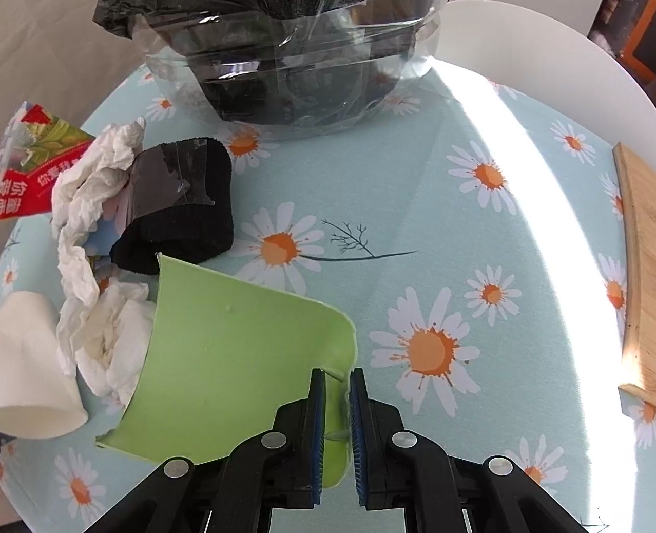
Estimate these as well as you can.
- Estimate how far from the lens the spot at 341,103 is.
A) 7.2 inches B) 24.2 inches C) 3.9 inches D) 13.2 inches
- A
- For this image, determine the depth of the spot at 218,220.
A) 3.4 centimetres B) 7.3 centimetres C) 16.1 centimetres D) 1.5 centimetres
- C
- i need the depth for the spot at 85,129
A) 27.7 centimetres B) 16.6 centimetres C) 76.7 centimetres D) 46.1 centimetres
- A
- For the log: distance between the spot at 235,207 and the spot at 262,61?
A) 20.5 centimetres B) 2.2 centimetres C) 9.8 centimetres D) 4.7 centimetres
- C
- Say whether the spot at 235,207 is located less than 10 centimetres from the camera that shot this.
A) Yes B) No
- B
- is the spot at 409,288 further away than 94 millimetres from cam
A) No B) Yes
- B
